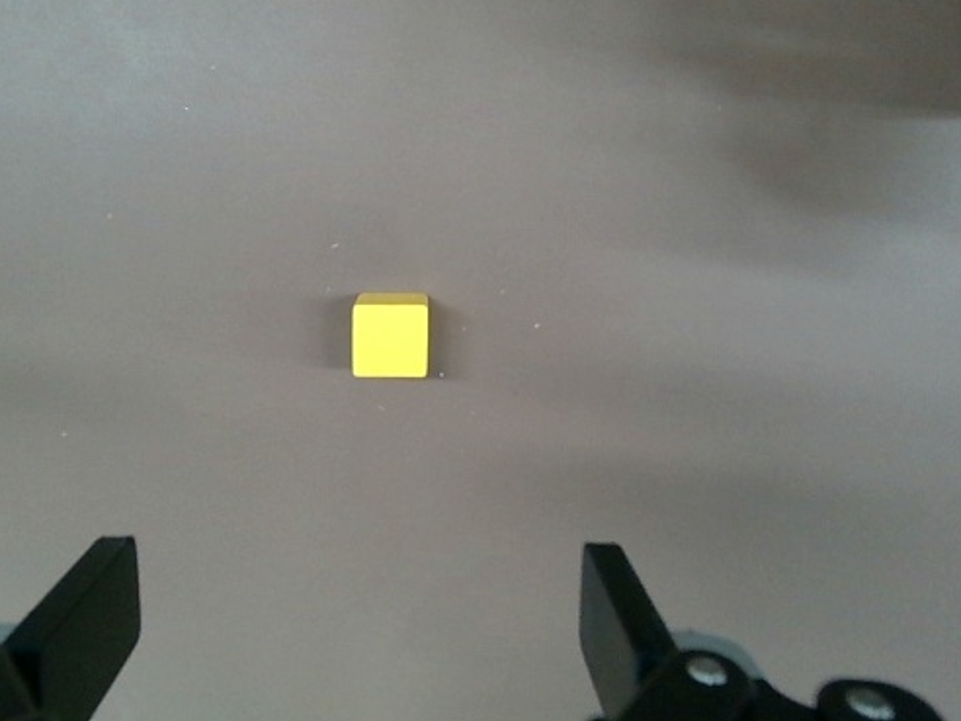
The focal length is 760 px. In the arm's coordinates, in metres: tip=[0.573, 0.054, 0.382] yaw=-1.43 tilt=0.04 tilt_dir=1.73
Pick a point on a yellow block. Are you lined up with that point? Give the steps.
Yellow block: pixel (387, 321)
Going straight down, the gripper lands at: (415, 316)
Error right in the picture ≈ -0.019 m
Error up in the picture ≈ -0.003 m
Picture right, in the arm's axes = (cos(yaw), sin(yaw)) = (cos(-1.43), sin(-1.43)) = (0.140, -0.990)
Picture up, in the arm's axes = (-sin(yaw), cos(yaw)) = (0.990, 0.140)
Move = error right × picture right + error up × picture up = -0.019 × (0.140, -0.990) + (-0.003) × (0.990, 0.140) = (-0.006, 0.018) m
Target = tip + move = (0.573, 0.054) + (-0.006, 0.018) = (0.567, 0.072) m
Distance to move = √((-0.006)² + 0.018²) = 0.019 m
Lined up (within 0.02 m)? 0.019 < 0.02, so yes
